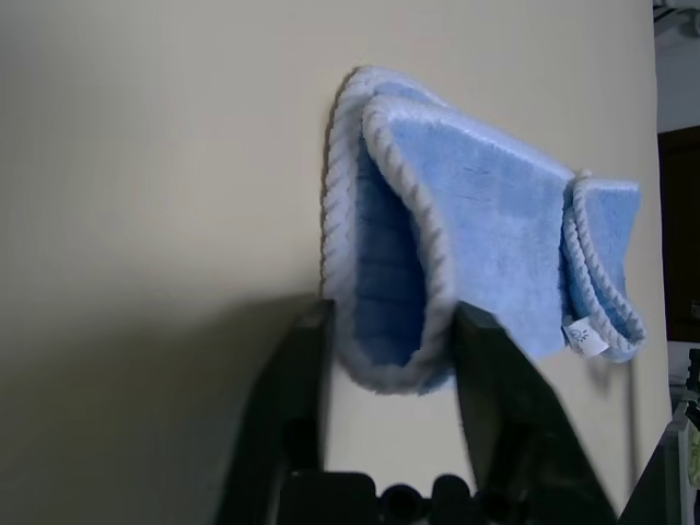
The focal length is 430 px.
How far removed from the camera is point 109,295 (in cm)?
9.6

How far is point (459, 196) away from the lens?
17.7 centimetres

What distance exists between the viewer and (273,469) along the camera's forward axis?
6.3 centimetres

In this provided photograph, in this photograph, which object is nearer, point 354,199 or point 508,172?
point 354,199

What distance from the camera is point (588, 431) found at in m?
0.319

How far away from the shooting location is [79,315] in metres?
0.092

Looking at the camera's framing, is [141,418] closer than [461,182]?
Yes

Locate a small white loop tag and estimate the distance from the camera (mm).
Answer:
(582, 338), 247 mm

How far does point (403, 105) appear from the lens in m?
0.145

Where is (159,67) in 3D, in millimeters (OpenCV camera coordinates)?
(-46, -48, 104)

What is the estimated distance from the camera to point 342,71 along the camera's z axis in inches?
5.77

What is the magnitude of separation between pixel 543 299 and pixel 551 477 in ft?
0.609

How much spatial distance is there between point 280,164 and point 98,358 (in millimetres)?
70

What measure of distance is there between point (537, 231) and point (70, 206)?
212 mm

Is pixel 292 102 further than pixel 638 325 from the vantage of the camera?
No

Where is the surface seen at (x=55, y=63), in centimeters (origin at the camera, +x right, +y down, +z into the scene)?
(-6.2, -4.2, 9.0)

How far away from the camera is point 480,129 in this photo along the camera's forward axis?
7.09 inches

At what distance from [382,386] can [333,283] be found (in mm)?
38
